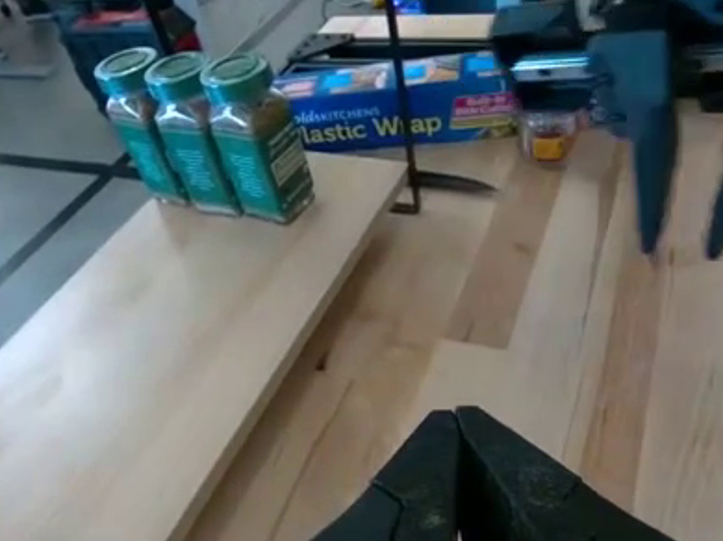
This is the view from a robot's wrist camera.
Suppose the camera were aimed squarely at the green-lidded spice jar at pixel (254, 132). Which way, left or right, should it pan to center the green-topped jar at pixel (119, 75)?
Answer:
Left
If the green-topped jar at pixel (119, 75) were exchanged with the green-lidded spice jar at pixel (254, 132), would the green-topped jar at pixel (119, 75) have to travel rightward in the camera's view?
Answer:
Yes
